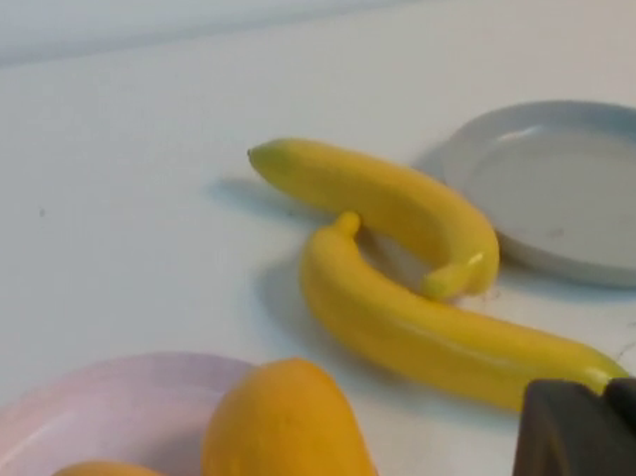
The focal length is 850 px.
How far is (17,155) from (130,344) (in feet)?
0.702

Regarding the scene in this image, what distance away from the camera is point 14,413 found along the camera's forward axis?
36.4 cm

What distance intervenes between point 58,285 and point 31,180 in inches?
4.49

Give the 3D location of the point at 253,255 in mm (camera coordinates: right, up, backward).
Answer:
(-37, -10, -492)

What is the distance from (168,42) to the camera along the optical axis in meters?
0.731

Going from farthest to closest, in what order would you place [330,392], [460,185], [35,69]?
1. [35,69]
2. [460,185]
3. [330,392]

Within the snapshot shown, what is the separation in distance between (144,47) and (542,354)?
0.470 meters

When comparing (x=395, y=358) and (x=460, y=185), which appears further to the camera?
(x=460, y=185)

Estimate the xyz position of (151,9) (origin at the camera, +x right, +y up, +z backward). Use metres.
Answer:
(-0.137, 0.189, -0.709)

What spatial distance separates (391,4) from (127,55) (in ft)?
0.826

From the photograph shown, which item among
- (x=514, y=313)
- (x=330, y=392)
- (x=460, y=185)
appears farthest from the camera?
(x=460, y=185)

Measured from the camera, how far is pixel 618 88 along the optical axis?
68.3cm

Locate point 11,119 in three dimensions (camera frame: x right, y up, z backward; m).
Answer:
(-0.223, 0.087, -0.617)

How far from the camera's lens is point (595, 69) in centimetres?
71.0

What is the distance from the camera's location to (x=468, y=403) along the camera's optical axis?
40.3cm

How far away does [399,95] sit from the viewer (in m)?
0.664

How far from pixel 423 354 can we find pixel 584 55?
1.401 feet

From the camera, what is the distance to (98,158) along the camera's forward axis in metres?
0.576

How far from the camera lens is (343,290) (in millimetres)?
419

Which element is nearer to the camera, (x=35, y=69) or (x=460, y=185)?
(x=460, y=185)

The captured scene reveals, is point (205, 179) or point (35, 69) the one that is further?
point (35, 69)

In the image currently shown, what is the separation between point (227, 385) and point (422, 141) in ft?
0.915

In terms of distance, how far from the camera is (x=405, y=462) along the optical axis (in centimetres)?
37.3
